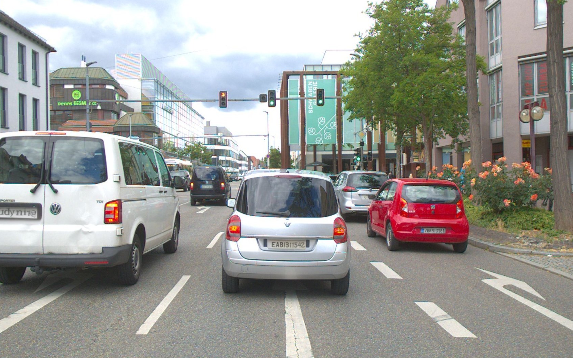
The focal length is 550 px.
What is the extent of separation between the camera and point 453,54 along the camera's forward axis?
2449 centimetres

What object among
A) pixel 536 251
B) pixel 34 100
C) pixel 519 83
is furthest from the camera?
pixel 34 100

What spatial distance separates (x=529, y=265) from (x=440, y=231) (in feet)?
5.91

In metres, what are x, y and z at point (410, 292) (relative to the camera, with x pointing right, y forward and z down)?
(1.62, 7.20, 1.42)

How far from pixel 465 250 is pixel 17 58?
33.2m

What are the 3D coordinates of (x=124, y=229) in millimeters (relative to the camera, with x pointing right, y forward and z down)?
(-2004, 6794, 595)

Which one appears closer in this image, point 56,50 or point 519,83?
point 519,83

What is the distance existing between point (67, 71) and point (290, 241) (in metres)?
80.2

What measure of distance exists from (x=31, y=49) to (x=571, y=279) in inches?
1479

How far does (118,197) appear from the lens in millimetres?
6646

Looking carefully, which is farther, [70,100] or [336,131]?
[70,100]

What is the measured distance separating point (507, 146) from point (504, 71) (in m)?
3.92

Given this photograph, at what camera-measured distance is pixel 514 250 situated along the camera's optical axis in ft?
36.4

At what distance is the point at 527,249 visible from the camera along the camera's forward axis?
10.9 metres

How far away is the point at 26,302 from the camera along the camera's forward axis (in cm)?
637

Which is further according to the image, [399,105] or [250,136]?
[250,136]

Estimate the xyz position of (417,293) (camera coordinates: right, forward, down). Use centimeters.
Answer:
(175, 730, 145)

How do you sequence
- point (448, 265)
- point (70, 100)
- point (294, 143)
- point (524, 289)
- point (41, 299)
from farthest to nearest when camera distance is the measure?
point (70, 100) → point (294, 143) → point (448, 265) → point (524, 289) → point (41, 299)

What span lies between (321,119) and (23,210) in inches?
2338

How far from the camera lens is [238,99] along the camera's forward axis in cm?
3467

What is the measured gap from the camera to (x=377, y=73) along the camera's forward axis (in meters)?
23.5

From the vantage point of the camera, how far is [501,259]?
10.3 meters

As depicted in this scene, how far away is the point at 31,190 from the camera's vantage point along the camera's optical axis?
6371mm
